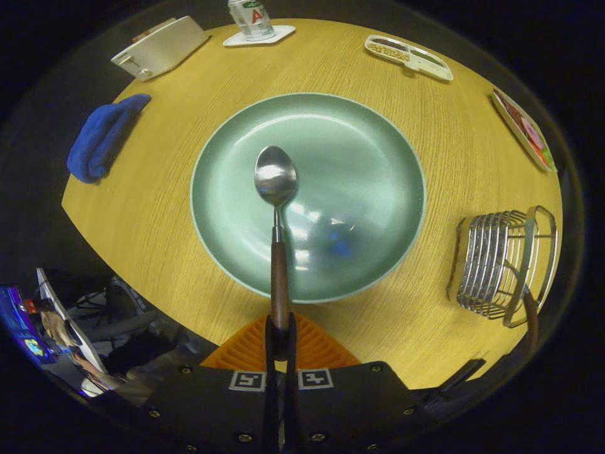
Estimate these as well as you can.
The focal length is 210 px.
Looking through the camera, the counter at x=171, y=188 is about 21 centimeters away.
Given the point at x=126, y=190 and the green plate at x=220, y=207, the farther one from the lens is the point at x=126, y=190.
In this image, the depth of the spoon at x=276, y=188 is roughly 18 centimeters.
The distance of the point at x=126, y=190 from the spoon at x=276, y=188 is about 23 centimeters.
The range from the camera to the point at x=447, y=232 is 18 centimeters.
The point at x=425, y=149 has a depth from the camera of 18 centimeters.
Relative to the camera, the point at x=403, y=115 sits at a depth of 19 centimeters.
